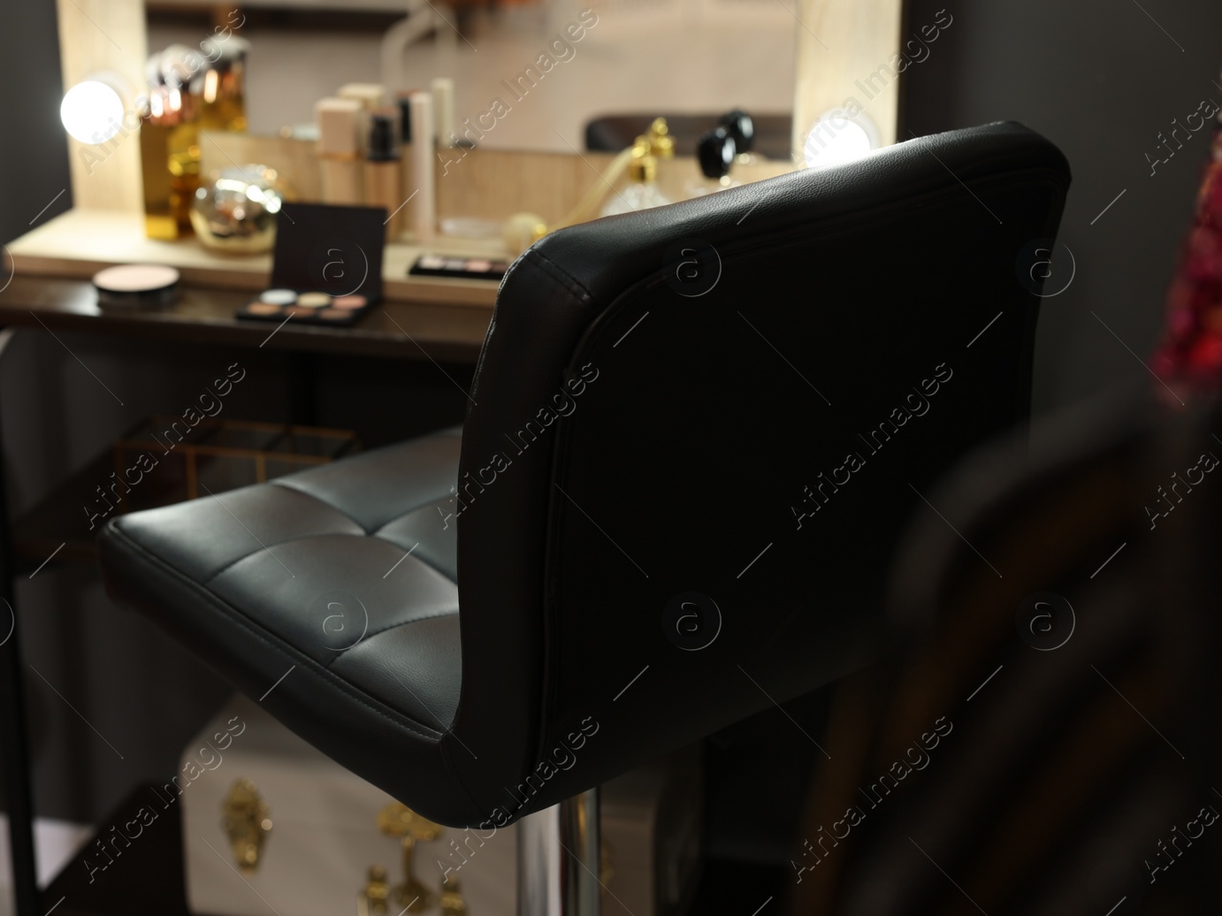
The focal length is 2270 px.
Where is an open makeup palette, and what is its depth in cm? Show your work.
Location: (323, 265)
Endpoints: (271, 319), (379, 208)
Size in pixels = √((379 - 271)² + (319 - 208)²) = 155 px
Actual size ≈ 12.2 cm
Depth = focal length × actual size / size in pixels = 2270 × 12.2 / 155 = 178.7 cm
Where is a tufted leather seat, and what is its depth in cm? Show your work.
Location: (632, 484)
Endpoints: (264, 704), (1064, 194)
Size in pixels = √((1064 - 264)² + (704 - 194)²) = 949 px
Actual size ≈ 54.1 cm
Depth = focal length × actual size / size in pixels = 2270 × 54.1 / 949 = 129.4 cm
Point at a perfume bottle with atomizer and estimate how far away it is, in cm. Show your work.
Location: (644, 173)
Endpoints: (621, 213), (667, 121)
Size in pixels = √((667 - 621)² + (213 - 121)²) = 103 px
Actual size ≈ 8.3 cm
Depth = focal length × actual size / size in pixels = 2270 × 8.3 / 103 = 182.9 cm
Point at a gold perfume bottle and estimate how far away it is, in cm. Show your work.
Location: (170, 142)
Endpoints: (167, 240), (174, 45)
Size in pixels = √((174 - 167)² + (240 - 45)²) = 195 px
Actual size ≈ 16.2 cm
Depth = focal length × actual size / size in pixels = 2270 × 16.2 / 195 = 188.6 cm
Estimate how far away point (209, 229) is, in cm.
183.6
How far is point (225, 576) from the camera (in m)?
1.44
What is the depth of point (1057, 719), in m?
0.85
